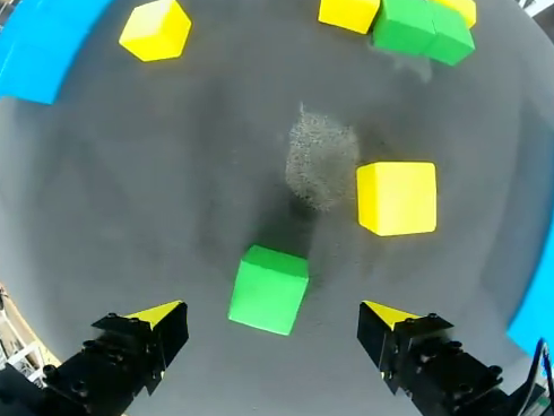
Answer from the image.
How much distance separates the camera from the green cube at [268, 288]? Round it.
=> ~9 centimetres
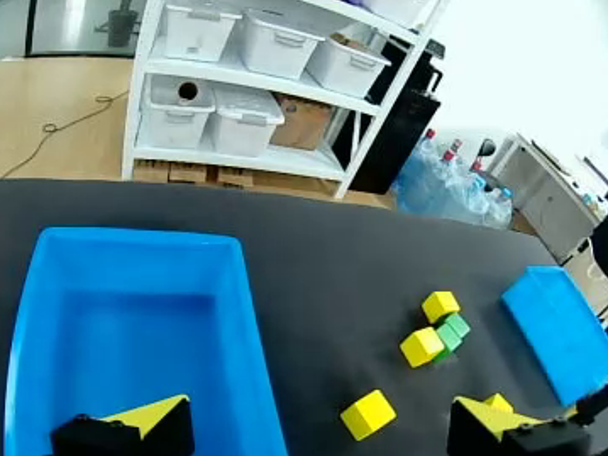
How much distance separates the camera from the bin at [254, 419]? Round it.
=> ~20 centimetres
